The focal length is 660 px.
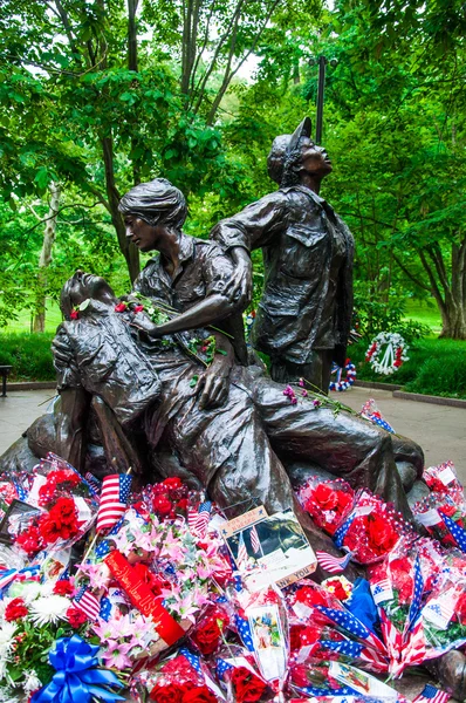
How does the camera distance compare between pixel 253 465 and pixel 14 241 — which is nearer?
pixel 253 465

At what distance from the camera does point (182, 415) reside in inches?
125

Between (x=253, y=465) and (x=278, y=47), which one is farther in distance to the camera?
(x=278, y=47)

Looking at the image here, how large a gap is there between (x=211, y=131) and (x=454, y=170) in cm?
594

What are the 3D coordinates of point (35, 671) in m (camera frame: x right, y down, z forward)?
(-0.70, 1.13, 2.34)

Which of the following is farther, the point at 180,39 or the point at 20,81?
the point at 180,39

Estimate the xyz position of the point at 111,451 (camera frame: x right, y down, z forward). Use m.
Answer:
(-0.61, 0.50, 3.32)

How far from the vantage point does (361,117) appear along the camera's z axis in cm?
1258

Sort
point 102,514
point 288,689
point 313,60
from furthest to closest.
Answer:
point 313,60, point 102,514, point 288,689

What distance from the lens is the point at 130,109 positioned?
7.64m

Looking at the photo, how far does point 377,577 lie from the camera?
2.77m

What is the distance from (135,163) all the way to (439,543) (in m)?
6.43

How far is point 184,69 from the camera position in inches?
412

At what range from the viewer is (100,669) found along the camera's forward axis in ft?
7.71

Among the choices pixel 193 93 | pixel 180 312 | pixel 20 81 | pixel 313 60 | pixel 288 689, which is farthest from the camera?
pixel 313 60

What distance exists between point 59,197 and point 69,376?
1257 centimetres

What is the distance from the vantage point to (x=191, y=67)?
10445 millimetres

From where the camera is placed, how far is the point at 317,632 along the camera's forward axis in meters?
2.48

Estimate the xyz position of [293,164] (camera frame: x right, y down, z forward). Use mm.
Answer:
(362, -1121, 3973)

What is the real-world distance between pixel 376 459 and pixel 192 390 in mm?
956

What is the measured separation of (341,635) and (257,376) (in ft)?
4.52

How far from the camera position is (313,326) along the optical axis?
154 inches

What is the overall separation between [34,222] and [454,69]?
427 inches
